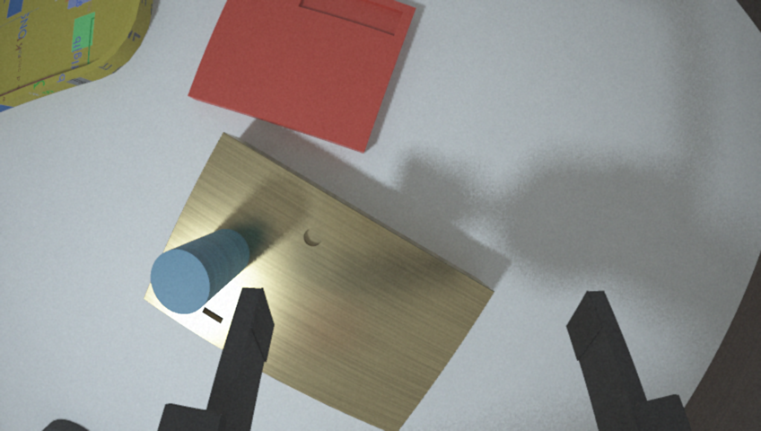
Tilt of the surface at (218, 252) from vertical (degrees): 0 deg
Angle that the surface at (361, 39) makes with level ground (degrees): 0 deg
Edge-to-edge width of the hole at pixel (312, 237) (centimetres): 1.0 cm
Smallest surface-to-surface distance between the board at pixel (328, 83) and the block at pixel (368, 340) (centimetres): 1.4 cm
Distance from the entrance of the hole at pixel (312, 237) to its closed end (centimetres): 0.4 cm
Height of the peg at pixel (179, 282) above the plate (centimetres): 6.3 cm
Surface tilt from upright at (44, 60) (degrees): 90 deg
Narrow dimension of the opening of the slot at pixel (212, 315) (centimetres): 0.5 cm
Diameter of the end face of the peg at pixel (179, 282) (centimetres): 2.6 cm
